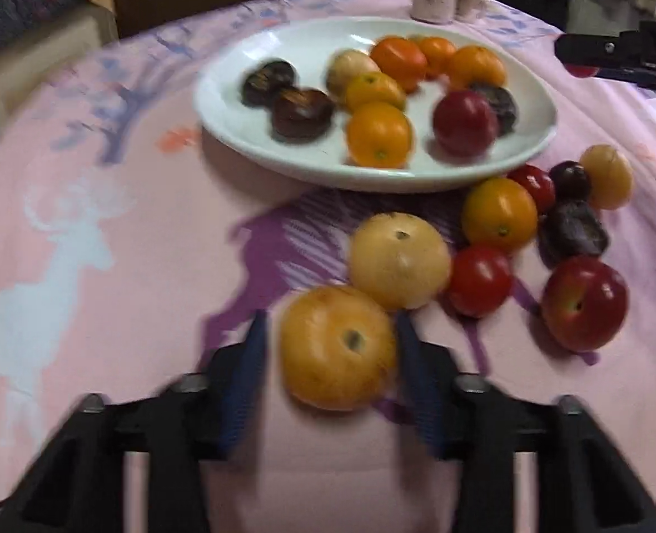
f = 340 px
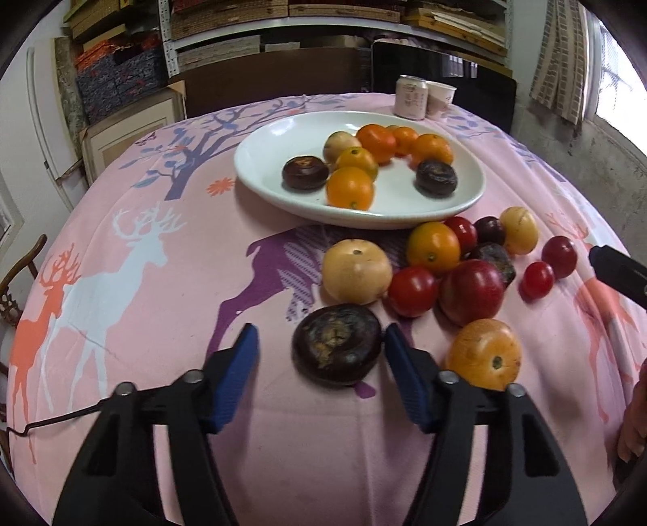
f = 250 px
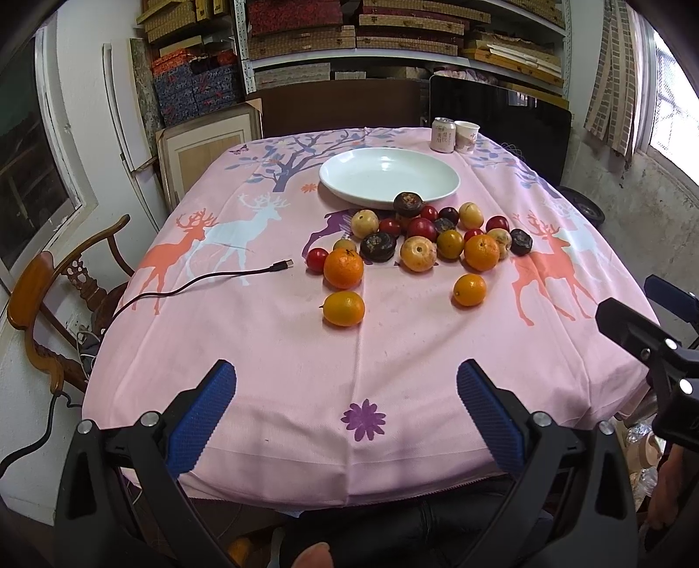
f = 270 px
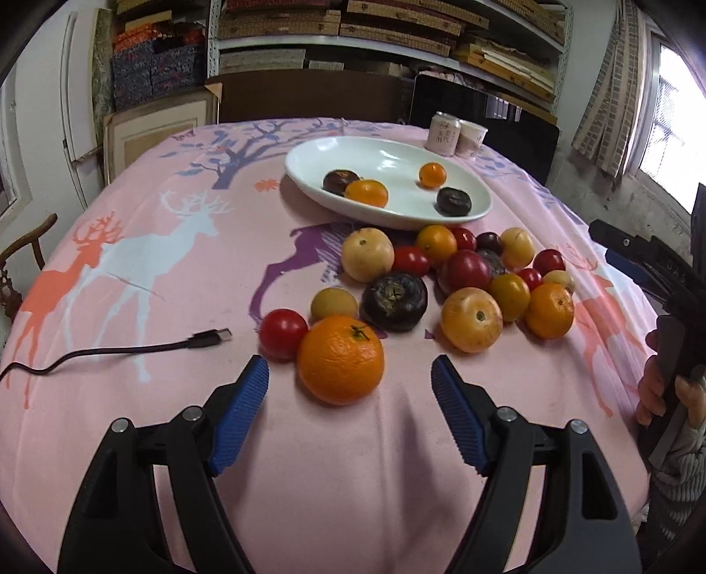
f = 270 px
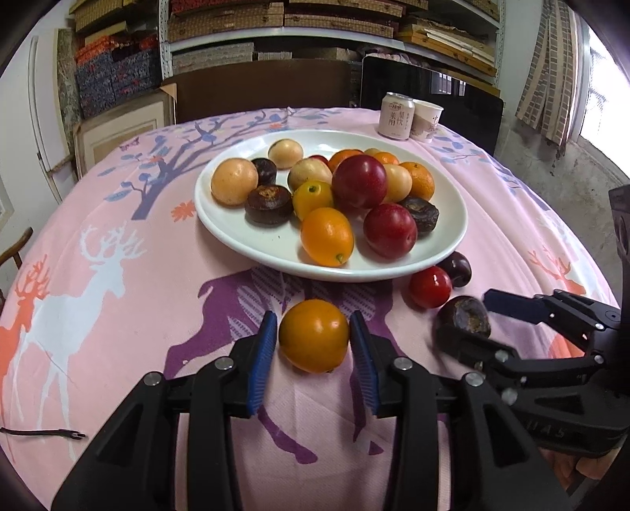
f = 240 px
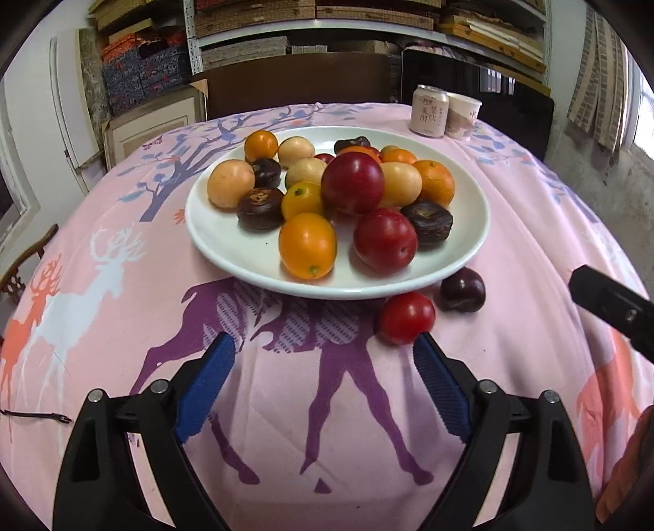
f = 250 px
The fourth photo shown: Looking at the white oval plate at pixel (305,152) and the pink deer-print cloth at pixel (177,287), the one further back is the white oval plate.
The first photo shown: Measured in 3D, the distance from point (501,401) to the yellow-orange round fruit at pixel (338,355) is 0.051 m.
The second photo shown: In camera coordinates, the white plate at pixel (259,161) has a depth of 0.237 m.
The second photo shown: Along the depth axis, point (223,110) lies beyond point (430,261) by 0.335 m.
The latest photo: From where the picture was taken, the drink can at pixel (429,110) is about 0.332 m away.
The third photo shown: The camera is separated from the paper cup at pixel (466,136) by 0.582 m.
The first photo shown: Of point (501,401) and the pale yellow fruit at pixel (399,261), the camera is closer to point (501,401).
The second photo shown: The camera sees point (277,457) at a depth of 0.093 m.
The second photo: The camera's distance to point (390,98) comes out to 0.528 m.
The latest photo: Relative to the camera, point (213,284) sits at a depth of 0.168 m.
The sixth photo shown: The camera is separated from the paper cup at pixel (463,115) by 0.334 m.
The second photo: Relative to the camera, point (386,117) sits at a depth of 0.301 m.
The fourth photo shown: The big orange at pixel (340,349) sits 0.122 m from the camera.
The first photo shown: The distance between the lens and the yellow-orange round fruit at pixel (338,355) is 0.103 m.
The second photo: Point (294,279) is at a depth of 0.164 m.
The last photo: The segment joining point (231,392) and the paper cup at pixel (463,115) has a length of 0.500 m.
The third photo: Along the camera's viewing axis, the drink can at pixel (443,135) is 0.583 m out.
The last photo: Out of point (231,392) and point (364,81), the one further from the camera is point (364,81).
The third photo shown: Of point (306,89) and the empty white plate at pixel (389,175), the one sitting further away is point (306,89).
